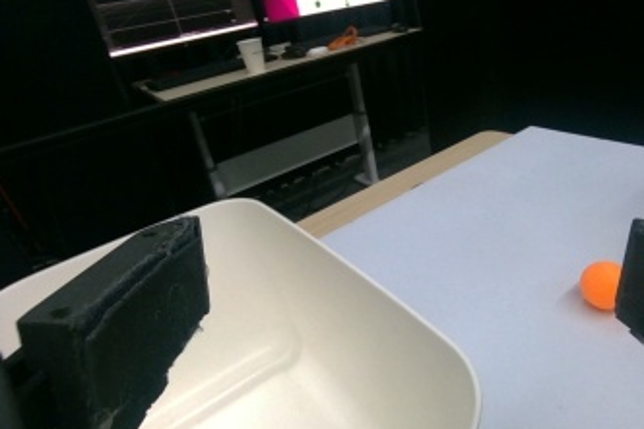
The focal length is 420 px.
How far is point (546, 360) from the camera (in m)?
0.328
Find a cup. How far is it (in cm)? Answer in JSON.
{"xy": [249, 45], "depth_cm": 128.3}
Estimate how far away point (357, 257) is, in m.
0.492
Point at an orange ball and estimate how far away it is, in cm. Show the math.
Location: (602, 274)
Opposite edges: (600, 263), (600, 309)
Span in pixels = 309 - 263 = 46 px
Real span ≈ 3.8 cm
Distance = focal length * real span / span in pixels = 420 * 3.8 / 46 = 34.7 cm
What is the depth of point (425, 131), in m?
2.726
